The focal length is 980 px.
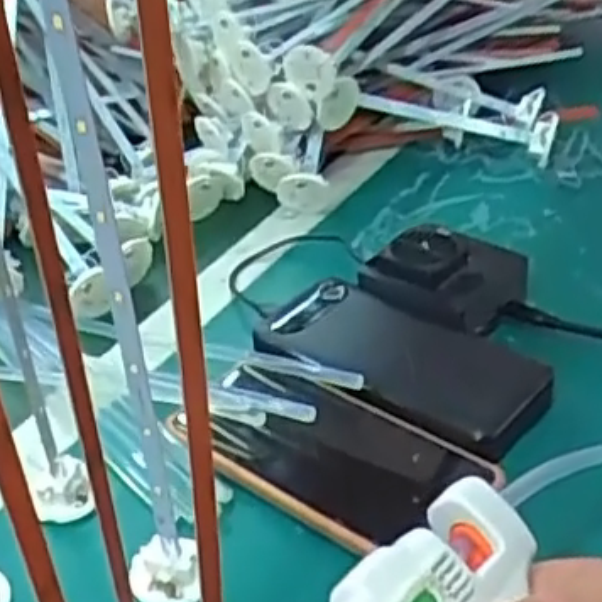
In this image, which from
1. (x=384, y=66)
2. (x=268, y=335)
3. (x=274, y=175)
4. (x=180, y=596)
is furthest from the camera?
(x=384, y=66)

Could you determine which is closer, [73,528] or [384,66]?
[73,528]

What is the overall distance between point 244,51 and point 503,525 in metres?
0.442

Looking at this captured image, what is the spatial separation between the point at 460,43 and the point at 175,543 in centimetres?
52.1

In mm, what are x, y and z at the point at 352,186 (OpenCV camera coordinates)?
(37, -83, 727)

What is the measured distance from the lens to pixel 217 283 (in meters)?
0.640

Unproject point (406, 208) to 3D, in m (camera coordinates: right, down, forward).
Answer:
(0.073, -0.064, 0.692)

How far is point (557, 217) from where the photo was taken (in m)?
0.677

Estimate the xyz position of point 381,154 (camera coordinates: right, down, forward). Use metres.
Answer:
(0.061, -0.112, 0.769)

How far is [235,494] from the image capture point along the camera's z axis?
47.7cm

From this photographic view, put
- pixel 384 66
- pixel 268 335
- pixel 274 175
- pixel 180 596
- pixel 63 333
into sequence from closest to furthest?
pixel 63 333, pixel 180 596, pixel 268 335, pixel 274 175, pixel 384 66

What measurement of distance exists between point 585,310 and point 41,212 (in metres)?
0.399

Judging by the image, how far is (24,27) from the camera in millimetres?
709

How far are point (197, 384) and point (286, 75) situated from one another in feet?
1.325

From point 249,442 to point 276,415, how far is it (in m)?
0.020

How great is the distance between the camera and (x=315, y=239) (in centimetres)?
64.7

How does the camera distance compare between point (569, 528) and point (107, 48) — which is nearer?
point (569, 528)

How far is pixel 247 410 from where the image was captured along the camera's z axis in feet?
1.634

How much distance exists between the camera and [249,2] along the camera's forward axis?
2.410 feet

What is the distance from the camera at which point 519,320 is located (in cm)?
57.0

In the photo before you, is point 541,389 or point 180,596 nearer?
point 180,596

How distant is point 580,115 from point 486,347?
310 mm

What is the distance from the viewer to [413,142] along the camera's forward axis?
2.563 ft
